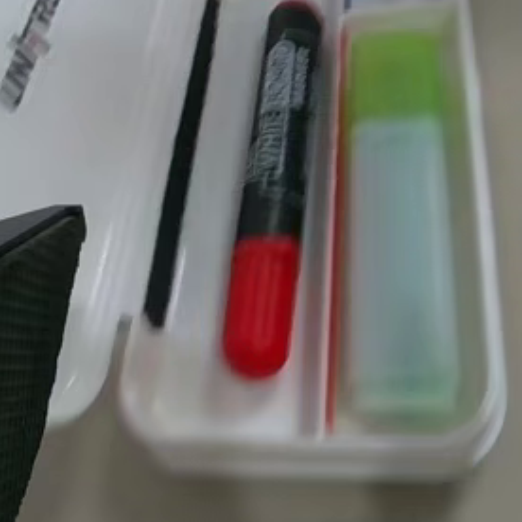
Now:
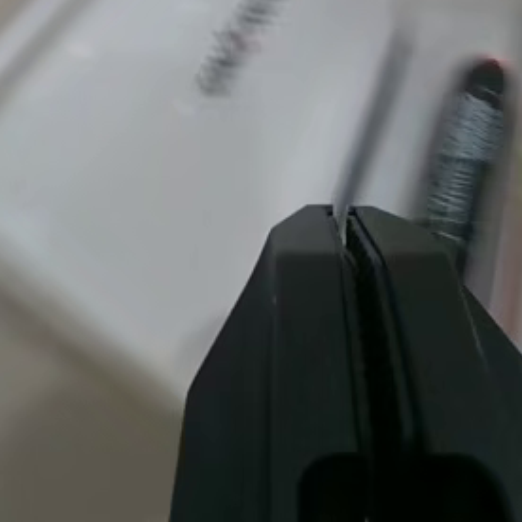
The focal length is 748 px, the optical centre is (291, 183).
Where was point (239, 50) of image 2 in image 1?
[22, 55]
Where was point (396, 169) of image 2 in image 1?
[225, 131]
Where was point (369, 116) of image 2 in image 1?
[188, 83]
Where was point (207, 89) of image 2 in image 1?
out of view
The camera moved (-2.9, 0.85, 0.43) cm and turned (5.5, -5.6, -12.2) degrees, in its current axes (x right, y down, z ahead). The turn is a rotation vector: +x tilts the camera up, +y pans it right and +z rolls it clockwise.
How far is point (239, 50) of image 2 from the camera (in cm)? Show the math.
In image 1: (22, 55)
Lens distortion: small
With the camera's turn undone = (22, 55) rotated by (-5.5, 5.6, 12.2) degrees = (129, 86)
Disparity in x = 129 - 239 = -110 px
Pixels from centre = 129 - 291 = -162 px
Depth = (focal length × move right - pixels from centre × move ahead) / disparity = (748 × (-2.9) - (-162) × 0.43) / (-110) = (-2169.2 - (-69.66)) / (-110) = -2099.54 / (-110) = 19.1 cm
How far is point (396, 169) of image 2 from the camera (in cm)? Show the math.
In image 1: (225, 131)
Lens distortion: small
With the camera's turn undone = (225, 131) rotated by (-5.5, 5.6, 12.2) degrees = (303, 198)
Disparity in x = 303 - 396 = -93 px
Pixels from centre = 303 - 291 = 12 px
Depth = (focal length × move right - pixels from centre × move ahead) / disparity = (748 × (-2.9) - 12 × 0.43) / (-93) = (-2169.2 - 5.16) / (-93) = -2174.36 / (-93) = 23.4 cm
